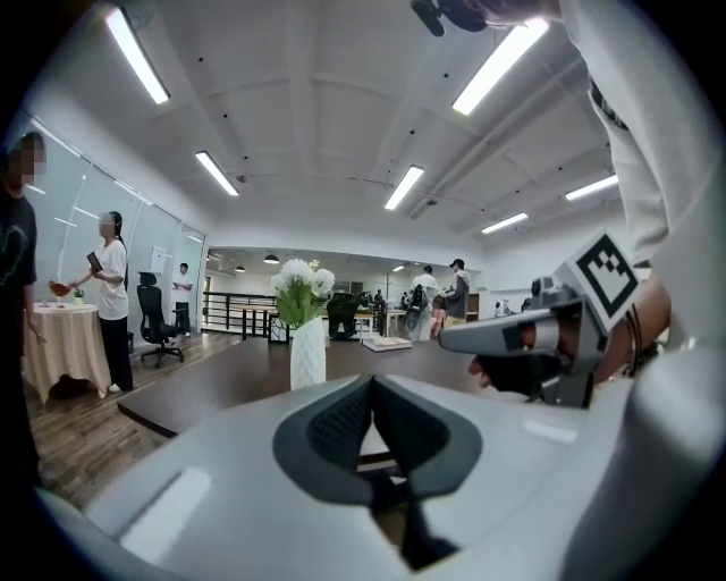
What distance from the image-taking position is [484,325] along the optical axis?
0.123 m

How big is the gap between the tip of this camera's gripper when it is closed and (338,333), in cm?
272.4

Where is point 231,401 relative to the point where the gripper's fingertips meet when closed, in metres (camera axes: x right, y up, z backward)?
(-0.317, -0.201, -0.181)

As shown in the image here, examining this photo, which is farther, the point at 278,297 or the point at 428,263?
the point at 428,263

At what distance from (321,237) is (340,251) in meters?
0.555

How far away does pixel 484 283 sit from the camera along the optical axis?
4893mm

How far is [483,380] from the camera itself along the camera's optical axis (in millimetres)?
147

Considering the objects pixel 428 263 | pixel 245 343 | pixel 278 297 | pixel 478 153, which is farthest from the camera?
pixel 428 263

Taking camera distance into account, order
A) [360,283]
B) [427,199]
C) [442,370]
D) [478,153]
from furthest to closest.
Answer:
[360,283] → [427,199] → [478,153] → [442,370]

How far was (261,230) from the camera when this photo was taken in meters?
3.510

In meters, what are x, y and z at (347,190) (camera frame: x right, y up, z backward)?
(-0.446, 2.349, -3.662)

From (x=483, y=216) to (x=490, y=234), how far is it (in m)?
1.166

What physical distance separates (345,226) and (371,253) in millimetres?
913

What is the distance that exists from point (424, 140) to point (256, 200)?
387.8cm

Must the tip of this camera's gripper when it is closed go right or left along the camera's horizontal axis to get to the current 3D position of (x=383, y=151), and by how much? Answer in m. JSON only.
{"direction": "right", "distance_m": 0.293}

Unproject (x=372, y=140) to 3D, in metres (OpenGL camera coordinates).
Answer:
(0.098, 2.516, -2.324)

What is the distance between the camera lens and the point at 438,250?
4.481 m

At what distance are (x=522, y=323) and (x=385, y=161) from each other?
359.4 cm

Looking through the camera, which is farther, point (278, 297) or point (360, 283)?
point (360, 283)

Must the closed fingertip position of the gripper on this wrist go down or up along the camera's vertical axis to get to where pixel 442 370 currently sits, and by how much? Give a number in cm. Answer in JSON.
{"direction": "down", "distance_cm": 24.0}

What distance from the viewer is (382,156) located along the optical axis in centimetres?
261.4

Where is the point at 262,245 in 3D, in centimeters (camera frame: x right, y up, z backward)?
(-238.0, 102.2, -350.4)

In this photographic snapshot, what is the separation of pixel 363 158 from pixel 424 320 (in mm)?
3263

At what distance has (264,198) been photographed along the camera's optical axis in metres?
3.550

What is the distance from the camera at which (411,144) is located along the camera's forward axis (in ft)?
7.502

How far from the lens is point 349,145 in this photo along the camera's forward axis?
246.0cm

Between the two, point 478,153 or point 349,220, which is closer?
point 478,153
